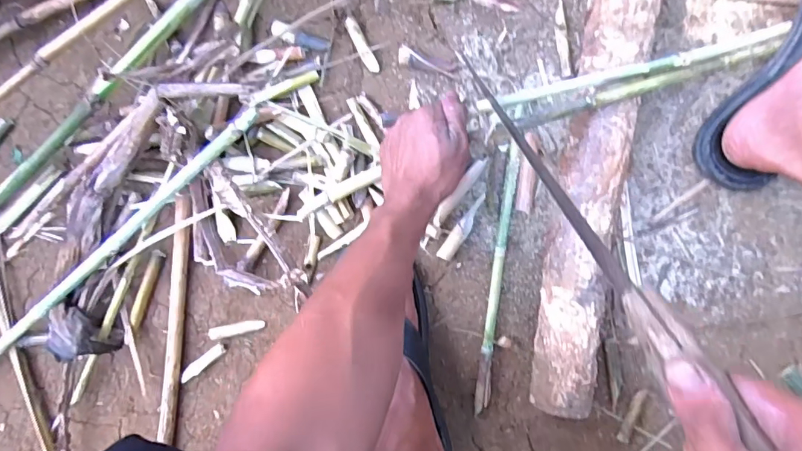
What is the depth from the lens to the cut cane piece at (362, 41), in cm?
54.1
